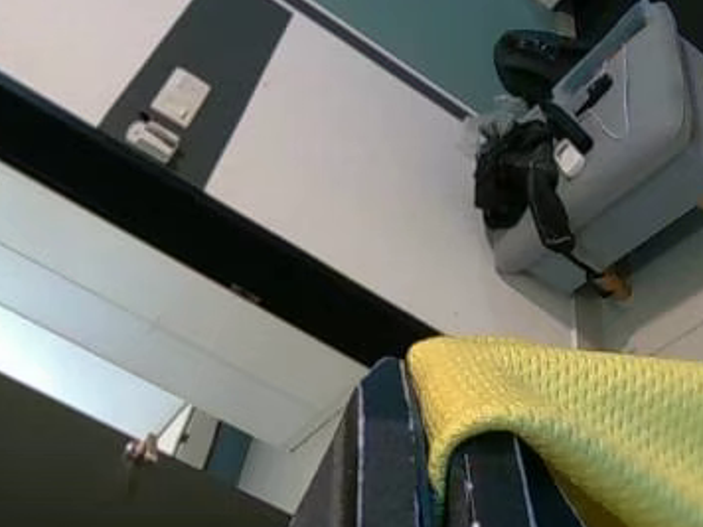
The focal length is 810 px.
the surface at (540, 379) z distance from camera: 0.088 m
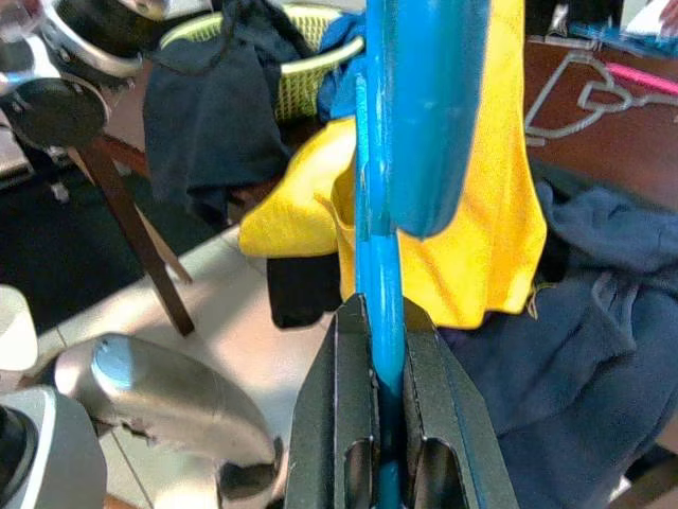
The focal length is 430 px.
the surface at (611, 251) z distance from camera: 0.340 m
